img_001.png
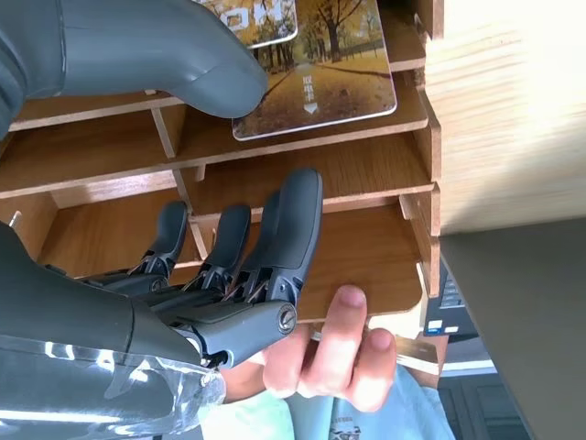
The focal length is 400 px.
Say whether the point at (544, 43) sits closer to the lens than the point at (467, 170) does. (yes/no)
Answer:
Yes
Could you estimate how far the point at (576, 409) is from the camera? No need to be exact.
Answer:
217 mm
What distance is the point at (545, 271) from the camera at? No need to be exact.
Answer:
308 mm
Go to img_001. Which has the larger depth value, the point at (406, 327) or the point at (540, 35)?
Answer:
The point at (406, 327)
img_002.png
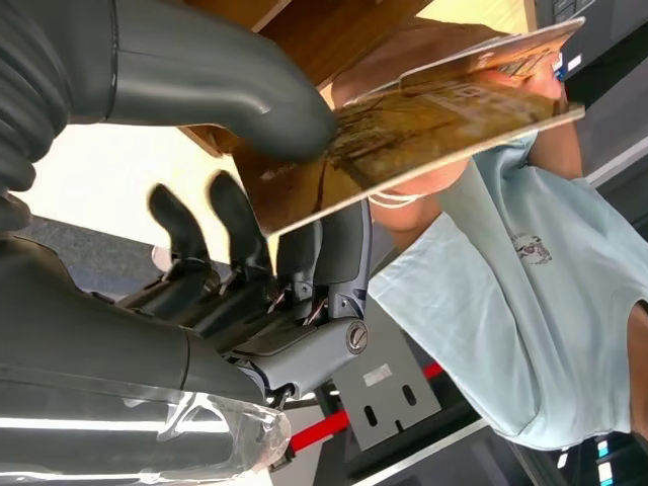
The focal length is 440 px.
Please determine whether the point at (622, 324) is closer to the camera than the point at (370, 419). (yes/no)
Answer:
Yes
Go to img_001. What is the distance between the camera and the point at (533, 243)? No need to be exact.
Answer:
340 mm
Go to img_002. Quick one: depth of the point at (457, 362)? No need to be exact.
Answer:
432 mm
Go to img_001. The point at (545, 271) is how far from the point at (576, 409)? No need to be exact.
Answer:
116 mm
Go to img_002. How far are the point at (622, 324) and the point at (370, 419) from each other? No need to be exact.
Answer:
570 mm
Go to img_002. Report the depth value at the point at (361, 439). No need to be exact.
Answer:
900 mm
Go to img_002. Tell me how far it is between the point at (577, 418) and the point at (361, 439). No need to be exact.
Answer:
553 mm
